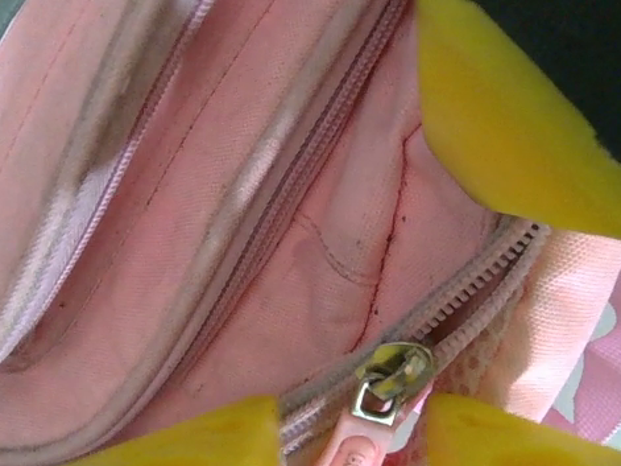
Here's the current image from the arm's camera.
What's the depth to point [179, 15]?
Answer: Point [179, 15] has a depth from the camera of 12.0 cm.
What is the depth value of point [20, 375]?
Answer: Looking through the camera, point [20, 375] is about 15.6 cm away.
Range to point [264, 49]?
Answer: The depth of point [264, 49] is 11.9 cm.
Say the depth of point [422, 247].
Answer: Seen from the camera, point [422, 247] lies at a depth of 10.0 cm.
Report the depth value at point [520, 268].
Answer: The camera sees point [520, 268] at a depth of 8.4 cm.
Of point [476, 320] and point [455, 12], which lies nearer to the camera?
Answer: Measured from the camera, the closer of point [476, 320] and point [455, 12] is point [455, 12].
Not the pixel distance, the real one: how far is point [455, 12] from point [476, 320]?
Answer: The segment joining point [455, 12] and point [476, 320] has a length of 5.3 cm.
